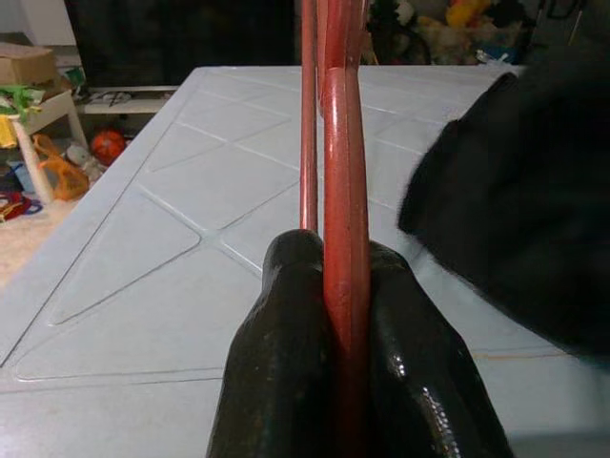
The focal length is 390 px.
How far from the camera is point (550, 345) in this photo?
0.163 meters

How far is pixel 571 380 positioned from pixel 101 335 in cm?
18.6

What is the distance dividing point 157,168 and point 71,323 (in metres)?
0.180

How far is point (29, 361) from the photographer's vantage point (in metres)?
0.148

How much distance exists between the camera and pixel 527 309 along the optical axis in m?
0.168

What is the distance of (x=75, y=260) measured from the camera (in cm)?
20.5

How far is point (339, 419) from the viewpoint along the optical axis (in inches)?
2.44

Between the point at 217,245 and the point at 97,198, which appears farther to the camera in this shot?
the point at 97,198

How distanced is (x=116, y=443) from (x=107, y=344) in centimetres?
4.6

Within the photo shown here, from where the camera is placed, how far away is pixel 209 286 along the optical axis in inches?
7.45

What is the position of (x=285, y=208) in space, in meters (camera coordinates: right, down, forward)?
(-0.016, -0.012, 0.264)

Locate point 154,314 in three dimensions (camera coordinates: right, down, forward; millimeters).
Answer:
(-68, 39, 172)

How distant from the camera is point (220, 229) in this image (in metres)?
0.237

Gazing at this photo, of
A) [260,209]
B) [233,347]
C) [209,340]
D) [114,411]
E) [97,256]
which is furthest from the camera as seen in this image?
[260,209]

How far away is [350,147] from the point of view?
0.076 m

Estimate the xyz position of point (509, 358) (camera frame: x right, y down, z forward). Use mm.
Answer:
(80, 53, 157)

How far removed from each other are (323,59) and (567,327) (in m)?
0.148

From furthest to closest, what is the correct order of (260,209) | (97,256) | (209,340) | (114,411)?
(260,209) > (97,256) > (209,340) > (114,411)

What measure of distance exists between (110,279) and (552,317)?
0.201 m

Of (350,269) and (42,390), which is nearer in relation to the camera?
(350,269)

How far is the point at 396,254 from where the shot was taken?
0.248 feet

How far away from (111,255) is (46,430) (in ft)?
0.335
